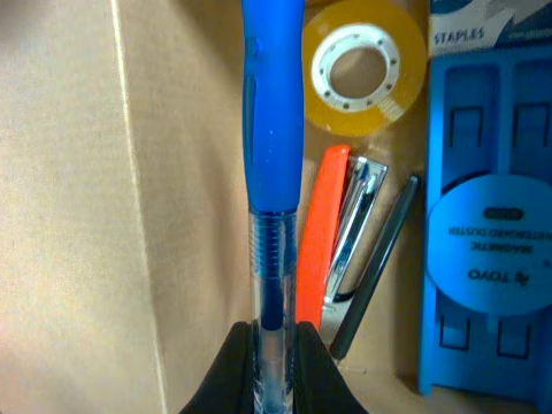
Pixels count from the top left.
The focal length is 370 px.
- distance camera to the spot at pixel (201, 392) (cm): 6.1
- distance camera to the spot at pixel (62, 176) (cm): 12.1
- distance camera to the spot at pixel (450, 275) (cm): 14.5
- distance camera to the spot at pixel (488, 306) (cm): 14.1
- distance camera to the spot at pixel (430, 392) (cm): 16.8
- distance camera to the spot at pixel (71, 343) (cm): 13.5
